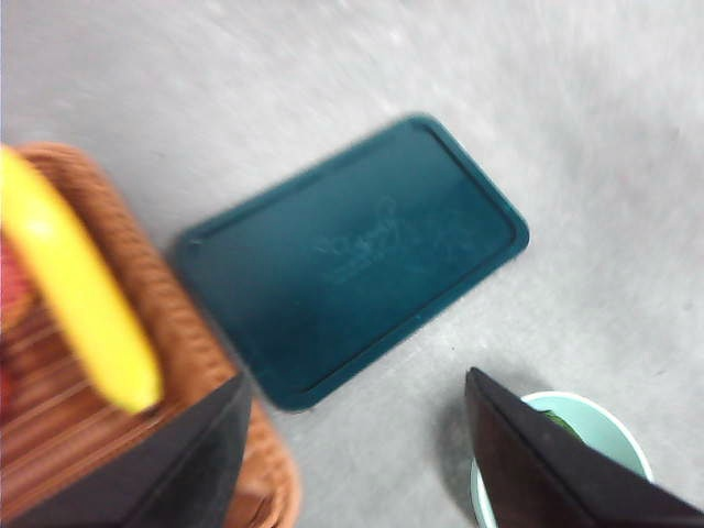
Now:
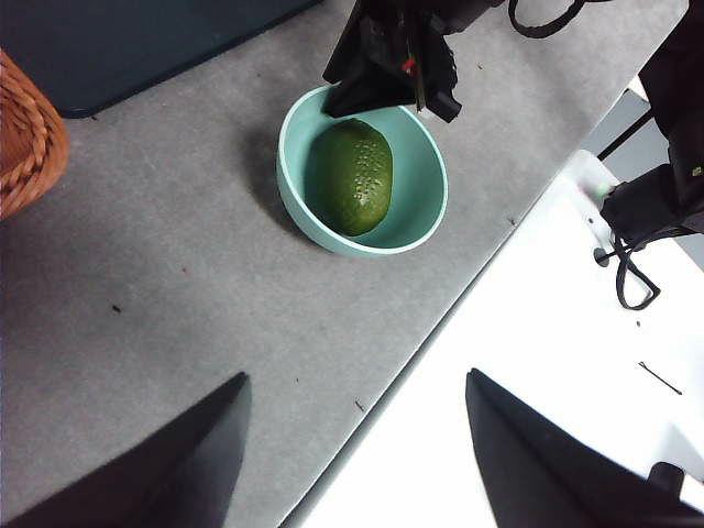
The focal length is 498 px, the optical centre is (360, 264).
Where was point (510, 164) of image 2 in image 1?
out of view
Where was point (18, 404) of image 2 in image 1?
out of view
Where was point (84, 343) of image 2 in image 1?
out of view
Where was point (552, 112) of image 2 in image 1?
out of view
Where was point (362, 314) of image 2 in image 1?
out of view
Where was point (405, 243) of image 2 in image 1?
out of view
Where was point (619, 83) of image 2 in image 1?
out of view
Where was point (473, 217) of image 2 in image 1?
hidden
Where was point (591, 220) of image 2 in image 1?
out of view
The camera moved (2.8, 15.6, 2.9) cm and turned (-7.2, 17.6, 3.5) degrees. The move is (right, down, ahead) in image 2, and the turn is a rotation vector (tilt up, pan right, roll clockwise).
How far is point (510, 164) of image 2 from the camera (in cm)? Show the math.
Same point in image 1: out of view, so can't triangulate
Depth by eye ~ 46.5 cm
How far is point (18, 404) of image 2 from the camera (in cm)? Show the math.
Same point in image 1: out of view, so can't triangulate
Depth by eye ~ 25.0 cm
